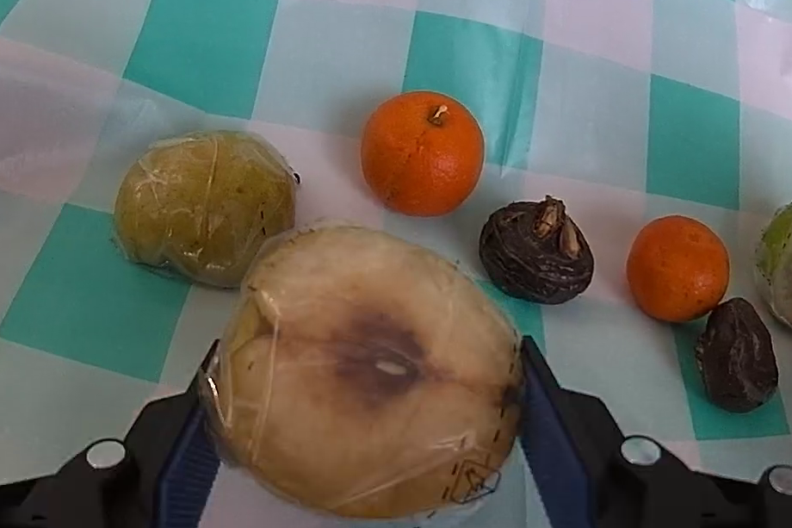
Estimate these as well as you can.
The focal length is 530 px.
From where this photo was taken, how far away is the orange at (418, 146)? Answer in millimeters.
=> 172
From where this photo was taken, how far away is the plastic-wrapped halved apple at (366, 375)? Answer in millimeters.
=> 96
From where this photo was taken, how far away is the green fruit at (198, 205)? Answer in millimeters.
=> 150
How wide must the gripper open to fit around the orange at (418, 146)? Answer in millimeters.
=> 42
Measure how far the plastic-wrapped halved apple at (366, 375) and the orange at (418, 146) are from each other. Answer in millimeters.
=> 94
